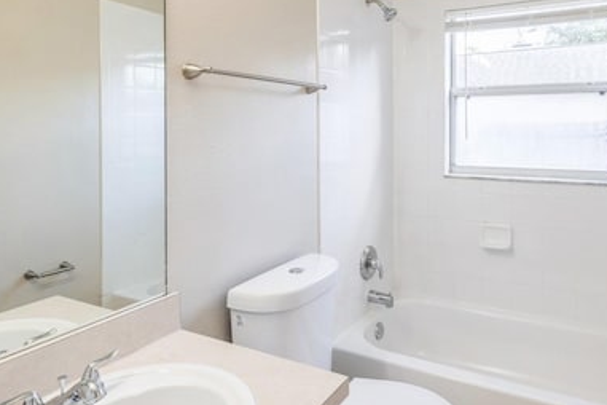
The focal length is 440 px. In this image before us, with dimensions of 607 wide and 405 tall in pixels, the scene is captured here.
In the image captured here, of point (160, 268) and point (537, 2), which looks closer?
point (160, 268)

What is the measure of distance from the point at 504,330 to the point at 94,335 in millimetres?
1899

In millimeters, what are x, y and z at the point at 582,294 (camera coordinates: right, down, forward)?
(1375, 453, 2034)

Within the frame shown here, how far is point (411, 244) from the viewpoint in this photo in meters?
2.52

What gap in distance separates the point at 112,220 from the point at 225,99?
1.57ft

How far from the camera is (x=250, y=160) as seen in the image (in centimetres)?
155

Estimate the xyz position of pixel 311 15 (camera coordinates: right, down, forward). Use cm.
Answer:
(4, -77, 175)

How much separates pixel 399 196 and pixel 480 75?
0.83m

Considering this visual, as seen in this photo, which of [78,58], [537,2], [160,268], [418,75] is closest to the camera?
[78,58]

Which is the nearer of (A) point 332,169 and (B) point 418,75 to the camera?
(A) point 332,169

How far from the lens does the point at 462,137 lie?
7.71 ft

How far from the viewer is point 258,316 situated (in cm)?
141

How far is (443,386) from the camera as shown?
1702mm

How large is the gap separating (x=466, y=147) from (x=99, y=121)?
1.85 m

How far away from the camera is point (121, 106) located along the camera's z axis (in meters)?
1.18

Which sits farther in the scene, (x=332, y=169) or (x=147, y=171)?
(x=332, y=169)

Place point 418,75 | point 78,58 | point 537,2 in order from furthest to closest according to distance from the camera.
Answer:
point 418,75, point 537,2, point 78,58

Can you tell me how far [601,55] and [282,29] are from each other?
156cm

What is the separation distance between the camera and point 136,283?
125 centimetres

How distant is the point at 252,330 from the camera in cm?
143

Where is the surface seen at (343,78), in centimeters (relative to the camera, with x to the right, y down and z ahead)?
(19, -58, 199)

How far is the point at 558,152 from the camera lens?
2.07m

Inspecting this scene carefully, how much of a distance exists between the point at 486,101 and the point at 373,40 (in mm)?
707
